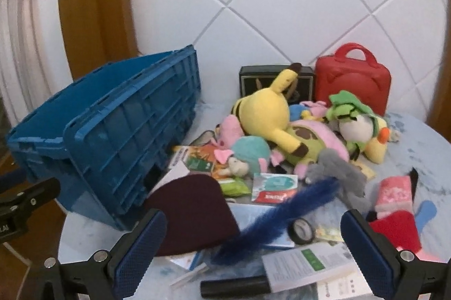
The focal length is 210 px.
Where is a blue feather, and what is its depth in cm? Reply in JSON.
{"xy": [268, 227], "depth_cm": 39.6}
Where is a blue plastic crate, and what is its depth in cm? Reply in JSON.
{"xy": [105, 135], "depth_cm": 28.8}
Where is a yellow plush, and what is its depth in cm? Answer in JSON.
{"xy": [263, 113], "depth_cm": 51.0}
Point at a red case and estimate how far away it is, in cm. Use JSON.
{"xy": [367, 79], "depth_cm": 63.7}
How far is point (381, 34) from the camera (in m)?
0.680
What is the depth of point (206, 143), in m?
0.616
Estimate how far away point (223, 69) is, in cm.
86.6
